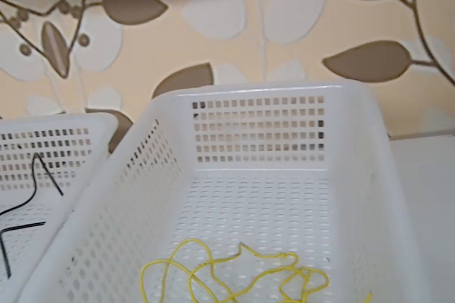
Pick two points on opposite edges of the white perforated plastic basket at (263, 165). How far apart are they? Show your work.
True size ~ 26.3 cm
Opposite edges: (46, 253), (413, 235)
Apparent size = sqrt((413 - 46)**2 + (253 - 235)**2) = 367 px
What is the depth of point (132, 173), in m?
0.429
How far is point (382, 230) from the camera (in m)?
0.294
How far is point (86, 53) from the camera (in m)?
0.566
